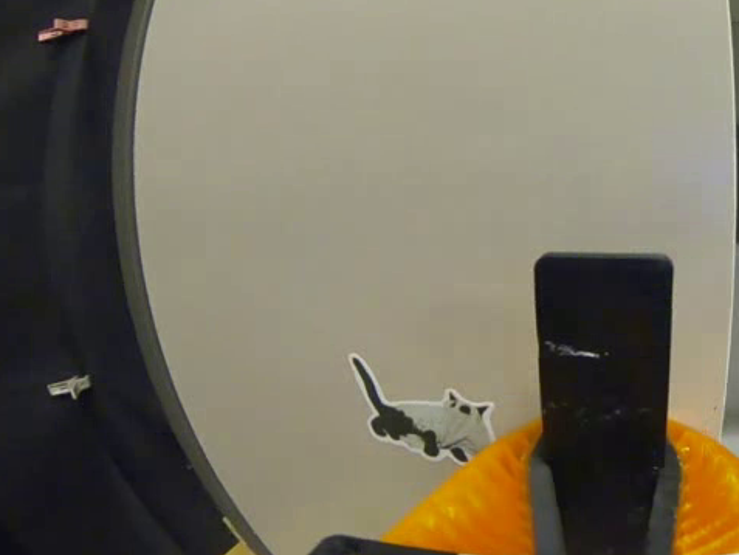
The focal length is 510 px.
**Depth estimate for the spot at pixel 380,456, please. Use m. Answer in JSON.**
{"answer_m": 0.199}

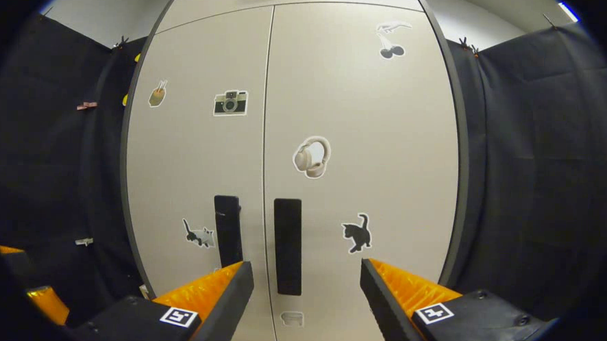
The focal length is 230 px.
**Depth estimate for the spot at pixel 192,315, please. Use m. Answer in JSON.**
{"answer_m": 0.072}

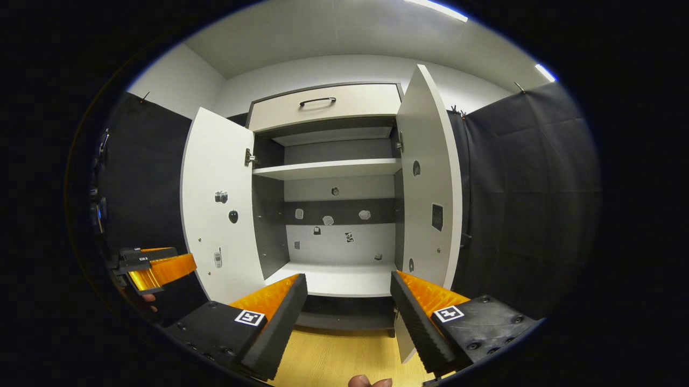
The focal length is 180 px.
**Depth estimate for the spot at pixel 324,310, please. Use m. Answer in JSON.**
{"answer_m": 0.608}

